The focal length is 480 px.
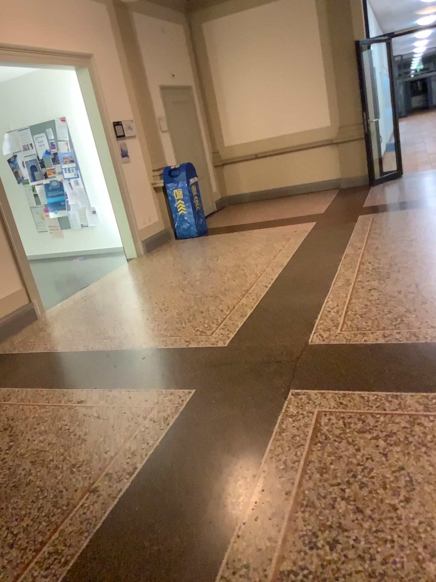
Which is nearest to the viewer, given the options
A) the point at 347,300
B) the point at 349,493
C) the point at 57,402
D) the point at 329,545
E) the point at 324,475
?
the point at 329,545

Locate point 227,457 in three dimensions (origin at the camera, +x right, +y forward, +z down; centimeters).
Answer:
(5, 217, 78)

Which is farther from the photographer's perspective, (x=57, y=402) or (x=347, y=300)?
(x=347, y=300)

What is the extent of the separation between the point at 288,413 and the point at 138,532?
89 cm

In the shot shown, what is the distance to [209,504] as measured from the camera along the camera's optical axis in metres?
1.91

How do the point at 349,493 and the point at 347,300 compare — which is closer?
the point at 349,493

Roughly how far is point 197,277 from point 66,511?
312cm

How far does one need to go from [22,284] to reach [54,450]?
2.61m

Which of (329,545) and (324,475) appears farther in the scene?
(324,475)

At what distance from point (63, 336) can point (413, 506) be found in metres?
3.19

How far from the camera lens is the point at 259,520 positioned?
1785 millimetres

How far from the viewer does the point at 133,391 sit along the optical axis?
298cm

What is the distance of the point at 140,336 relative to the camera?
3.82m

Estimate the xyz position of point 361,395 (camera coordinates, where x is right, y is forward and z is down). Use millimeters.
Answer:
(719, 2398, 552)

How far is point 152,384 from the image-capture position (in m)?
3.02

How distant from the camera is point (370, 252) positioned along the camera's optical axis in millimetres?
4625

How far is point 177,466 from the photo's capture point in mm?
2186

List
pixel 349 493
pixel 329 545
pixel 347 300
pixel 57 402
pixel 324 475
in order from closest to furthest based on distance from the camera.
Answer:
1. pixel 329 545
2. pixel 349 493
3. pixel 324 475
4. pixel 57 402
5. pixel 347 300

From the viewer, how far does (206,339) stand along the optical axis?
138 inches

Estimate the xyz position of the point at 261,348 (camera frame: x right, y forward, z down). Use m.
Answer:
(0.29, 3.16, 0.42)

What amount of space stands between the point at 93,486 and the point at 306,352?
1.45 meters

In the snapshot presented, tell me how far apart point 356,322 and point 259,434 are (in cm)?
126

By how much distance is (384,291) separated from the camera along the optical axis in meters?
3.63
